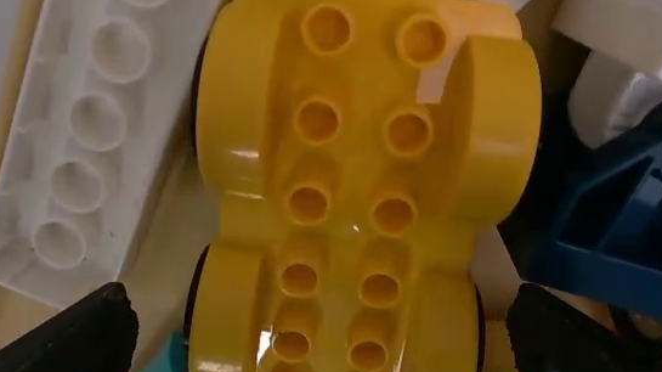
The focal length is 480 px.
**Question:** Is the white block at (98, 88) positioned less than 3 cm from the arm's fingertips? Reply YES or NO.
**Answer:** NO

